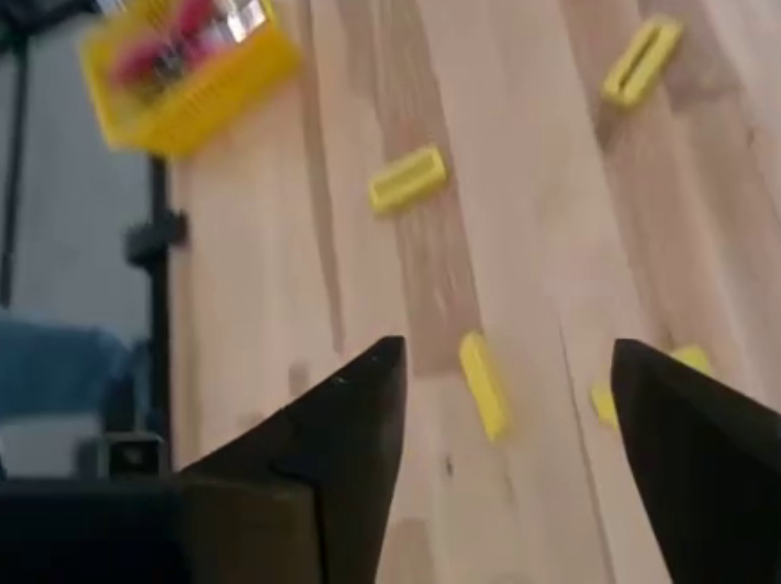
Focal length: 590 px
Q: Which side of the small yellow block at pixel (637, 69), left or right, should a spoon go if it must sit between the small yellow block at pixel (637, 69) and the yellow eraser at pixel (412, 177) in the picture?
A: left
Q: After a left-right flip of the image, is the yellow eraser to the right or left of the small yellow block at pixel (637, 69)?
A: right
